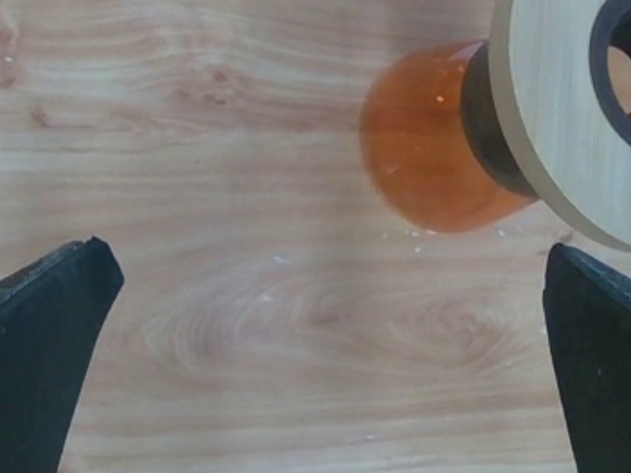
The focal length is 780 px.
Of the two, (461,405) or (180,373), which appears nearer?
(180,373)

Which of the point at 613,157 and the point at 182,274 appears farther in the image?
the point at 182,274

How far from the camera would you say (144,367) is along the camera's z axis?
32.3 centimetres

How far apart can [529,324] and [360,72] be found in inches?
5.95

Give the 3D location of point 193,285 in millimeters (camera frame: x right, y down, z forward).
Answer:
(-51, 20, 332)

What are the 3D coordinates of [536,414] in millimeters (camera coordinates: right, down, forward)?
(109, 87, 391)

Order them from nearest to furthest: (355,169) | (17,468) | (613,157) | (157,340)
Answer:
(17,468), (613,157), (157,340), (355,169)

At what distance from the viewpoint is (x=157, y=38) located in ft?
1.085

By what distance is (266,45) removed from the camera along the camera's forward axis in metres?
0.349

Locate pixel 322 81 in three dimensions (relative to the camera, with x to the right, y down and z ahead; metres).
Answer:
(0.003, -0.072, 0.358)

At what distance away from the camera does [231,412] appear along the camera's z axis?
13.18 inches

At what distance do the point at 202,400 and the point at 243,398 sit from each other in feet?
0.059

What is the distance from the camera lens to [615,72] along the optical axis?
0.981 feet

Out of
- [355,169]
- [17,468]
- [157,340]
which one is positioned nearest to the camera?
[17,468]

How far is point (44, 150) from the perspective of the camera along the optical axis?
31.2 cm

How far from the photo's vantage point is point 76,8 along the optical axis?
0.319m

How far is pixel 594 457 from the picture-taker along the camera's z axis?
0.407 ft

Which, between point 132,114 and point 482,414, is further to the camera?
point 482,414

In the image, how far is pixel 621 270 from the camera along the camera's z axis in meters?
0.417

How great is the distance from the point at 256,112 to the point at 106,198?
76mm

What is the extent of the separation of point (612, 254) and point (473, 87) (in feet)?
0.580

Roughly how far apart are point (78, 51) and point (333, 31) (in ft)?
0.385
